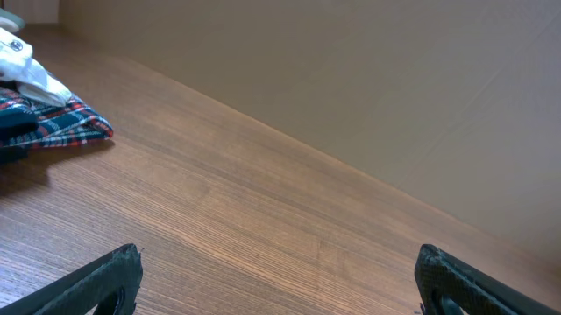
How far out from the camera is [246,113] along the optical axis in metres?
0.62

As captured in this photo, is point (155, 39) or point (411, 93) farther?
point (155, 39)

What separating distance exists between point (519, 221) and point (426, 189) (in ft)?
0.74

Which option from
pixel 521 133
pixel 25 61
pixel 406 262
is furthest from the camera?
pixel 521 133

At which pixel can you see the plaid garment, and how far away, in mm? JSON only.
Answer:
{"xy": [60, 131], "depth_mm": 306}

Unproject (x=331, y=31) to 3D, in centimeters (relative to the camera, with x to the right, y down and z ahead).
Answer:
(9.2, -23.5, 52.2)

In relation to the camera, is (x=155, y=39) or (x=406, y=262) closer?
(x=406, y=262)

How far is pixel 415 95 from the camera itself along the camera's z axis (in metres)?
0.55

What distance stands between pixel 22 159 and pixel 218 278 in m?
0.23

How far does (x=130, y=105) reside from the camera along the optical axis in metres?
0.46

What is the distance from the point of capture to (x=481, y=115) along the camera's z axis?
54.3 cm

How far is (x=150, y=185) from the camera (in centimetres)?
33.5

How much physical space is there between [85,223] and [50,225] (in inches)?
1.00

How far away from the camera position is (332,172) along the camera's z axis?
572 millimetres

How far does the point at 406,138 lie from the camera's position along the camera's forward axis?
590 mm

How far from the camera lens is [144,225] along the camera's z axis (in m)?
0.29

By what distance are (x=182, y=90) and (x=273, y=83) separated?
0.623 ft

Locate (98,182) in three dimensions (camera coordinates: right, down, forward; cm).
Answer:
(-19.8, 2.6, 30.5)
